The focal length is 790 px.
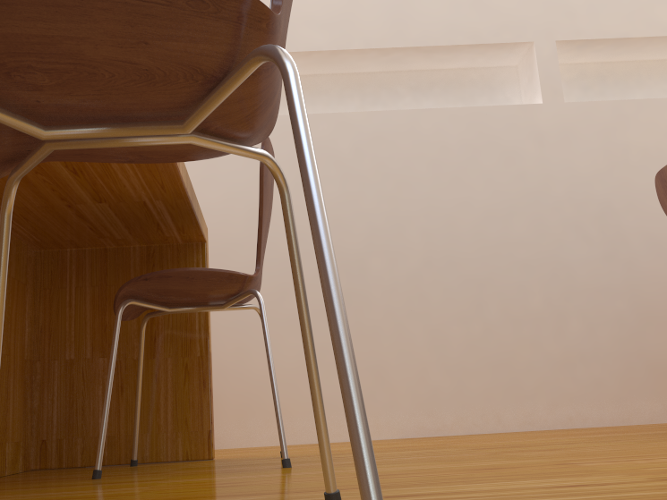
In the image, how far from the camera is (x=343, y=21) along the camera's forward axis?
309 cm

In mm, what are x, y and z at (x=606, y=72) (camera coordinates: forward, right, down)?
(3362, 1140, -742)

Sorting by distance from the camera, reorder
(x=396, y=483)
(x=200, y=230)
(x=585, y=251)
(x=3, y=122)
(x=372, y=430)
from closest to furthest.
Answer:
(x=3, y=122) → (x=396, y=483) → (x=200, y=230) → (x=372, y=430) → (x=585, y=251)

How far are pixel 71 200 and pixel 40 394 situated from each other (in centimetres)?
62

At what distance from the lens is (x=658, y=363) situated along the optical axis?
114 inches

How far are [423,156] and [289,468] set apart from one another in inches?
68.2

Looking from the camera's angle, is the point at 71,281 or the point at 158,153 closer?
the point at 158,153

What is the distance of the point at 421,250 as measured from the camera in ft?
9.58

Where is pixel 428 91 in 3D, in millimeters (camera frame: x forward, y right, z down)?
(3289, 392, -656)

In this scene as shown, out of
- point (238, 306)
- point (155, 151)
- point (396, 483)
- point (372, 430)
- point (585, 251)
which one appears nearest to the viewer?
point (155, 151)

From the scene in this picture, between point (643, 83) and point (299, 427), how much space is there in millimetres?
2014

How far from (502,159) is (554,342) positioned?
70cm

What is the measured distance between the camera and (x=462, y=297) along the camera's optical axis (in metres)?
2.90

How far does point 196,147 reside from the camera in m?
0.76

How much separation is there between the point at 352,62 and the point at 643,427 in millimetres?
1703

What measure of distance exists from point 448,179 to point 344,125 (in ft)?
1.45

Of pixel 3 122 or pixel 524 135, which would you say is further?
pixel 524 135

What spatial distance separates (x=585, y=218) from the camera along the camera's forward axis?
2.99m

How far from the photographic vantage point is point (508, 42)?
312cm

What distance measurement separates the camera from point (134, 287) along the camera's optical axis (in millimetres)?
1620

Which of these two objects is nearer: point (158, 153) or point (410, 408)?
point (158, 153)

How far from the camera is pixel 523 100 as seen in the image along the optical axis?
10.8 feet

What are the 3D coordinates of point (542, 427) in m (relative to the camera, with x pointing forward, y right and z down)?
(2.82, 0.72, 0.62)
